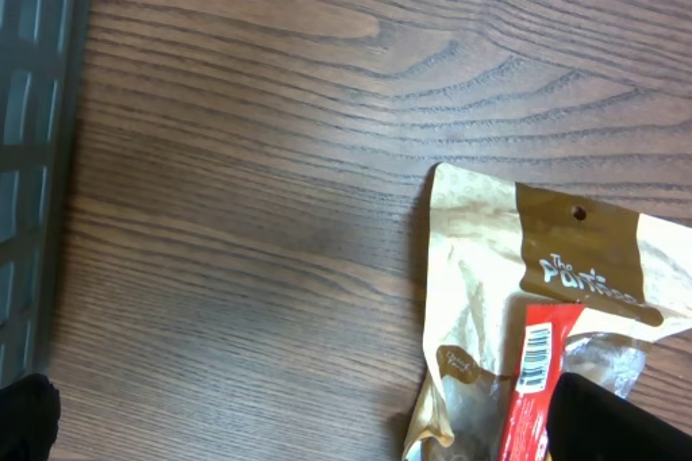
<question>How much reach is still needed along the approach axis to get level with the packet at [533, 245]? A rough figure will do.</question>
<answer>12 centimetres</answer>
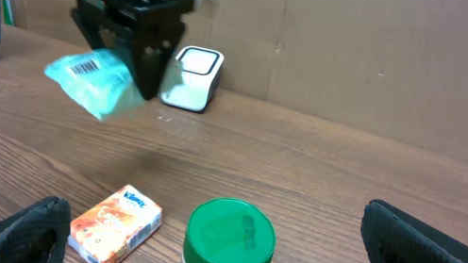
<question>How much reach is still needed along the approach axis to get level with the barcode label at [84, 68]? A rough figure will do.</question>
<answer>15 centimetres</answer>
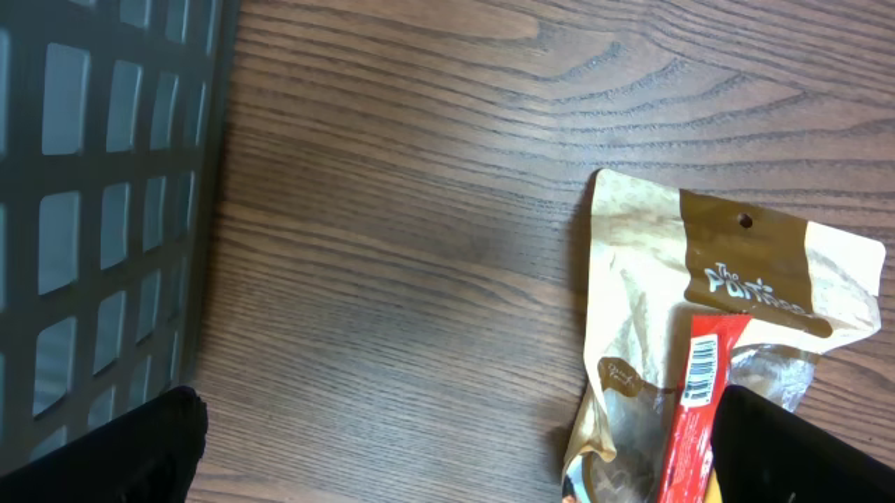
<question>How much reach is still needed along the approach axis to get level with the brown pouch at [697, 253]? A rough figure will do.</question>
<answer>12 centimetres</answer>
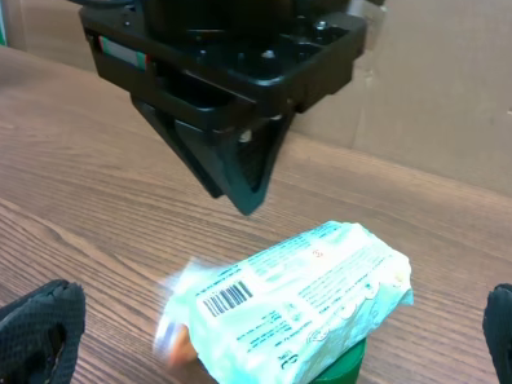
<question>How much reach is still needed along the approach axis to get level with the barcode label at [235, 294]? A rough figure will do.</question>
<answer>9 centimetres</answer>
